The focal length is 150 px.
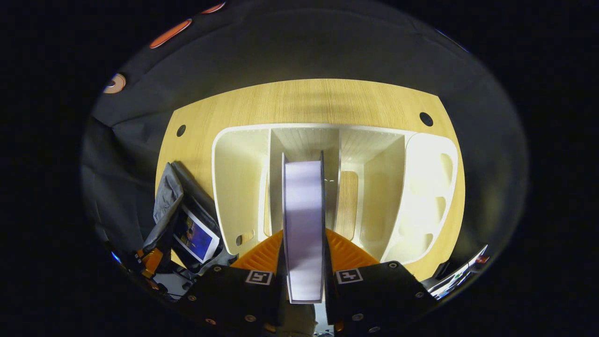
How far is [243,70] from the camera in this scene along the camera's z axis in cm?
29.7

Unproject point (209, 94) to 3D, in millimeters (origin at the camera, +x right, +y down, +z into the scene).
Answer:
(-328, -319, 397)

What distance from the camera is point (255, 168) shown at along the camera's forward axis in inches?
12.22

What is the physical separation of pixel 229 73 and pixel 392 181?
0.484 meters

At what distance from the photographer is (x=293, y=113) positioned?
36.4 centimetres

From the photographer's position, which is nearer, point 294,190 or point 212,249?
point 294,190

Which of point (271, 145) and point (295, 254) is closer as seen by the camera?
point (295, 254)

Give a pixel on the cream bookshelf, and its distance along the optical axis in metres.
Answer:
(234, 187), 0.238 metres

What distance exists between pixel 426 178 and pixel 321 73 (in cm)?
39.0

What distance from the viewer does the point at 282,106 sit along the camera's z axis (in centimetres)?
37.2

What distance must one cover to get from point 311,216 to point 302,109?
1.093 ft

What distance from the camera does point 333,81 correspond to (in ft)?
1.185

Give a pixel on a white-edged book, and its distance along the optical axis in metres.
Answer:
(303, 210), 0.119 metres

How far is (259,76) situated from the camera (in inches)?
13.56

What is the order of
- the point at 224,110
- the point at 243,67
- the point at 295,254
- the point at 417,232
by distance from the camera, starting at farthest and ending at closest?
the point at 224,110 → the point at 243,67 → the point at 417,232 → the point at 295,254

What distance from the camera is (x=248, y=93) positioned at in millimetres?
400

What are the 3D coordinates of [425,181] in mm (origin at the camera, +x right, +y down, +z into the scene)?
(164, 14, 146)

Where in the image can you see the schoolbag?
(169, 206)

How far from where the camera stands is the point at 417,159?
144 millimetres

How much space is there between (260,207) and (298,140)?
220 mm
